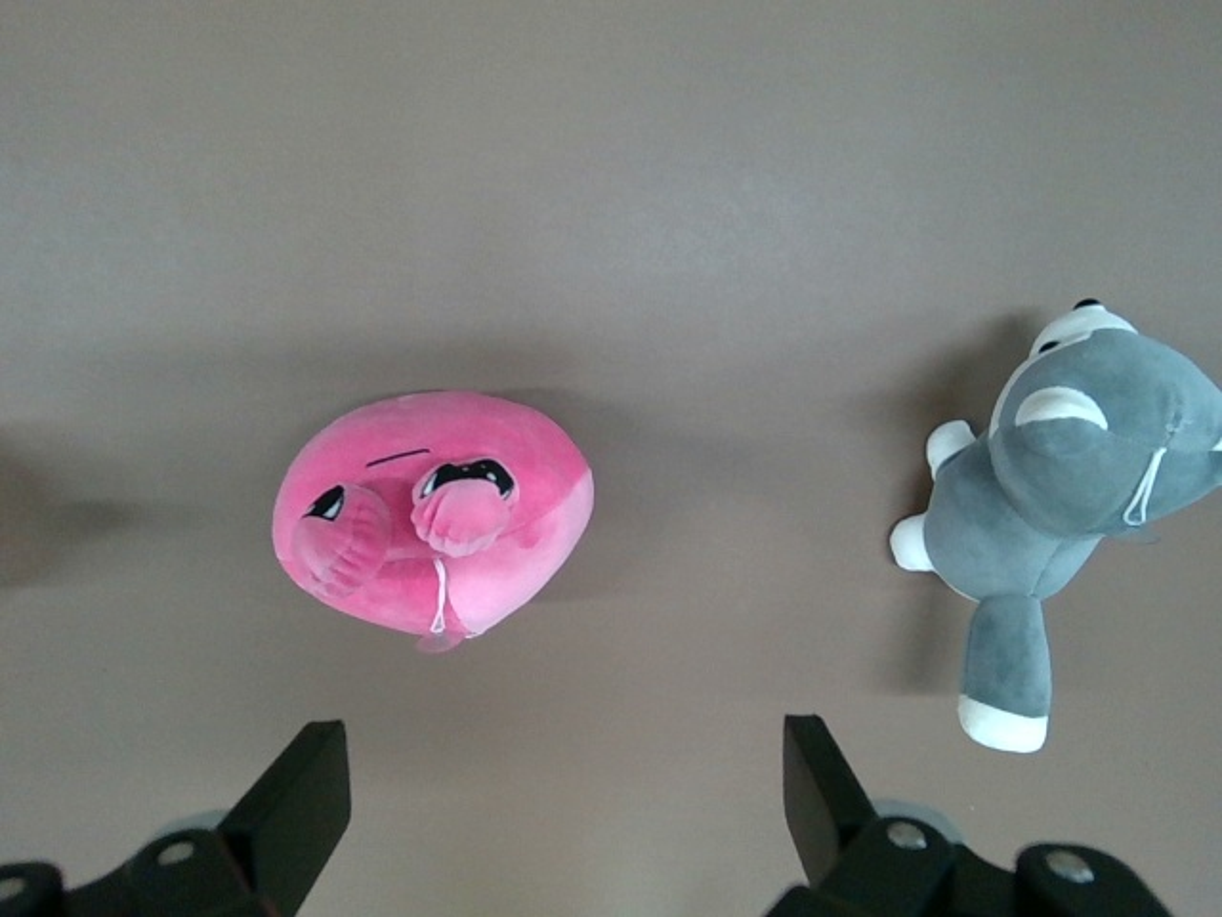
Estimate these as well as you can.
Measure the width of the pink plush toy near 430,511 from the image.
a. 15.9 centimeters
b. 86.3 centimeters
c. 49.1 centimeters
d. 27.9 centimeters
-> a
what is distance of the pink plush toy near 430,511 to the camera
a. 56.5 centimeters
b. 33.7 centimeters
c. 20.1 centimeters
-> b
